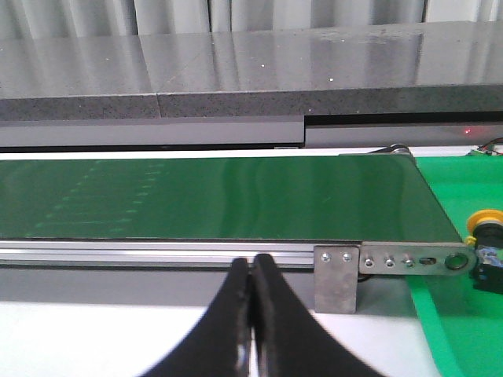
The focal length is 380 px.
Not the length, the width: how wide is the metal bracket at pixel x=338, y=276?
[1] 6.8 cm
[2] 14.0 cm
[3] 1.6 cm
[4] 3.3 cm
4
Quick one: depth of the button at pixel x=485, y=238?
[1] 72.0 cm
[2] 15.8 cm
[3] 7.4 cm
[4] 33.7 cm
4
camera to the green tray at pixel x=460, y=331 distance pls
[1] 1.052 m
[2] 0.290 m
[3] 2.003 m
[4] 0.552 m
2
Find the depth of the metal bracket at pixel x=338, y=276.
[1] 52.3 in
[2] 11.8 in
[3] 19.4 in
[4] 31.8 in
2
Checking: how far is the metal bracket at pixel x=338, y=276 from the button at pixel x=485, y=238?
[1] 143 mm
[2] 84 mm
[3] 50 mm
1
